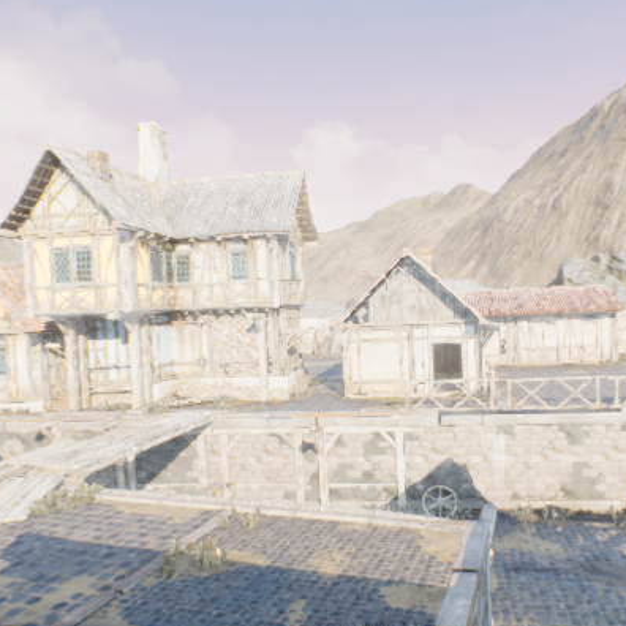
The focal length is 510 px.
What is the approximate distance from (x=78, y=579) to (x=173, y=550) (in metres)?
1.30

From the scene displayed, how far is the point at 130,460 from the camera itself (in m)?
19.8

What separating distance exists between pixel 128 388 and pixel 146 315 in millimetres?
3247

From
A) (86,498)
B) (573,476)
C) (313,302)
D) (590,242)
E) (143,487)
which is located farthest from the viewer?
(590,242)

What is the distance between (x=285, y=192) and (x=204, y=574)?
57.5 ft

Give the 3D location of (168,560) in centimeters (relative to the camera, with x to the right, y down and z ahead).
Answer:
(-214, 379, 810)

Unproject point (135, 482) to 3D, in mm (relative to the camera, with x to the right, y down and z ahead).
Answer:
(-6373, 6290, 19785)

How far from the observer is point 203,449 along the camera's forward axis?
750 inches

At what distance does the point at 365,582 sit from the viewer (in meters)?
7.02

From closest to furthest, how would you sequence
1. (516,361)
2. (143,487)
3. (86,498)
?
(86,498) → (143,487) → (516,361)

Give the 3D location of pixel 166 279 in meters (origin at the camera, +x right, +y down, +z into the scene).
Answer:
(-5.86, -1.38, 22.19)

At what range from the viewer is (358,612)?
6345mm

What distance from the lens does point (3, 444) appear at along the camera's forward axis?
69.9 feet

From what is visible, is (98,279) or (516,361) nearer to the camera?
(98,279)

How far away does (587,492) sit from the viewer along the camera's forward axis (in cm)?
1560

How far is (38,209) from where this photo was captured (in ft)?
67.8

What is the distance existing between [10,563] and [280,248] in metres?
15.2

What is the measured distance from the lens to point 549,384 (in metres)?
21.1

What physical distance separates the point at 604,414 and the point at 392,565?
11.5 metres

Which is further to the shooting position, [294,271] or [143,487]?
[294,271]

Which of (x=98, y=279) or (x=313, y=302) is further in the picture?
(x=313, y=302)

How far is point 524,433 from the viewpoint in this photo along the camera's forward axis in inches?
635

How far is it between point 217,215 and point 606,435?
1747cm
